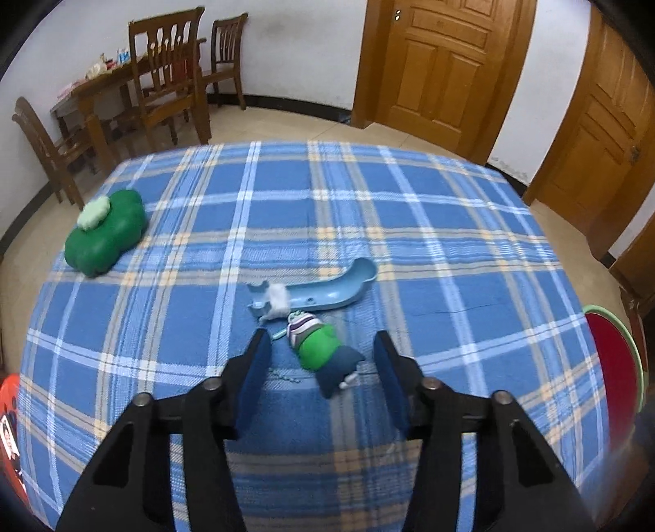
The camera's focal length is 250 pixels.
Can you tell how far the crumpled wrapper located at (317, 348) is from the camera? Use a full sentence.
Answer: The crumpled wrapper located at (317, 348) lies at roughly 0.116 meters from the camera.
What's the 3D distance the crumpled wrapper located at (317, 348) to the spot at pixel (338, 241)? Use a full sentence.
Answer: The crumpled wrapper located at (317, 348) and the spot at pixel (338, 241) are 0.089 meters apart.
How far apart, point to point, are the plaid tabletop located at (450, 246) and the white wad located at (278, 297)? Use a full sentence.
Answer: Going straight from the plaid tabletop located at (450, 246) to the white wad located at (278, 297) covers 0.144 meters.
How much extra distance from the camera does the plaid tabletop located at (450, 246) have compared with the white wad located at (278, 297)? Use a full sentence.
Answer: The plaid tabletop located at (450, 246) is more remote from the camera than the white wad located at (278, 297) by 0.054 meters.
Please tell me the depth of the spot at pixel (150, 196) as seen from the camera. Tell me briefly.
Answer: The depth of the spot at pixel (150, 196) is 0.205 meters.
From the camera's viewpoint, is the spot at pixel (338, 241) closer in than the spot at pixel (238, 406)?
Answer: No.
What distance is the spot at pixel (415, 350) from the camera at? Use a full sentence.
Answer: The camera depth at the spot at pixel (415, 350) is 0.136 meters.
depth from camera for the spot at pixel (374, 255)
Use a full sentence.
Answer: From where the picture was taken, the spot at pixel (374, 255) is about 0.176 meters away.
